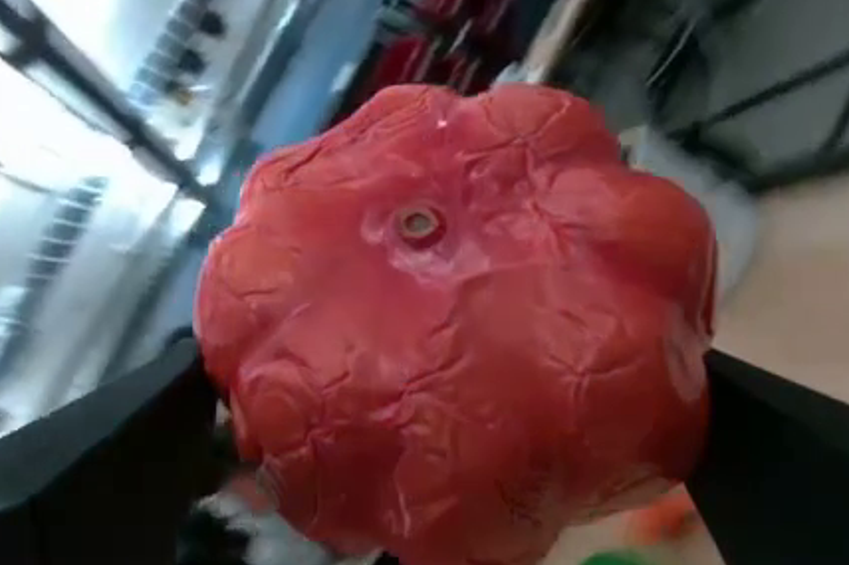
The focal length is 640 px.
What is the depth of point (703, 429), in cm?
8.4
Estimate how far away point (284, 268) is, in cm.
9.0
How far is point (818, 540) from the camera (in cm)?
7.1
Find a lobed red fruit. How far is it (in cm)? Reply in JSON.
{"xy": [457, 328], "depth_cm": 8.0}
